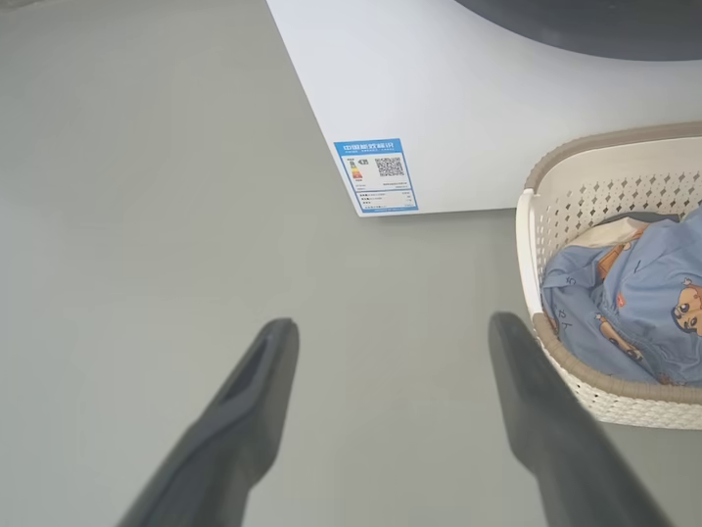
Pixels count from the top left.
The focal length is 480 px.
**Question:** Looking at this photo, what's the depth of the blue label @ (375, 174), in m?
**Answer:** Approximately 0.495 metres

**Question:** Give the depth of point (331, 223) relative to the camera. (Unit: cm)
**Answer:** Approximately 59.2 centimetres

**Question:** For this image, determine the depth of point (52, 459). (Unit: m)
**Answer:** Approximately 0.536 metres

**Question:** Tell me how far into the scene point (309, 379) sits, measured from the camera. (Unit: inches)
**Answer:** Approximately 19.6 inches

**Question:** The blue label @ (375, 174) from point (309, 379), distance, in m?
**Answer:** Approximately 0.216 metres

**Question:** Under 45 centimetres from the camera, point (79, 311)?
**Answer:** No

